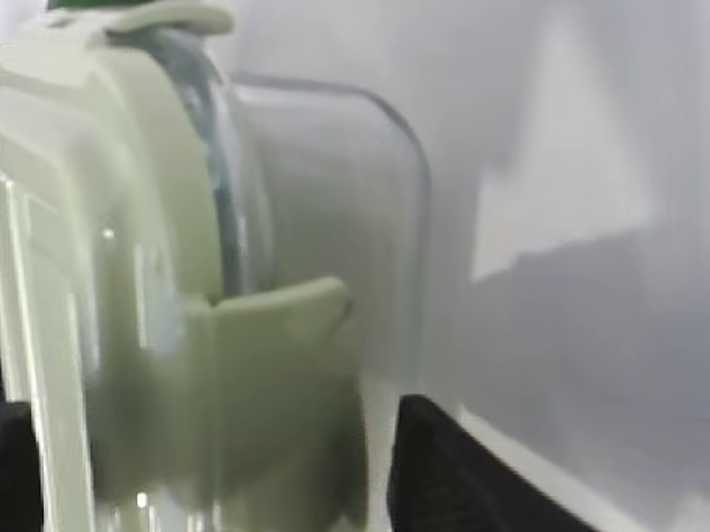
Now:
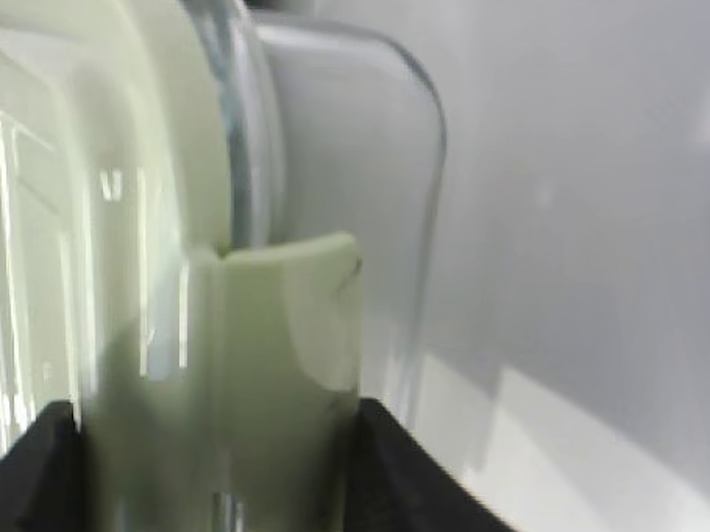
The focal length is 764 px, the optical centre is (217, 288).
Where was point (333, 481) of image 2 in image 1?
on the gripper
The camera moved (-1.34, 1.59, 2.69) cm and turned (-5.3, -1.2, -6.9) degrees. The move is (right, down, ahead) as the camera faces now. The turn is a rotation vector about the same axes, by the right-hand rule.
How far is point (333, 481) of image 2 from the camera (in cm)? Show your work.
In image 1: it moves with the camera, so can't triangulate
Depth ≈ 10.7 cm
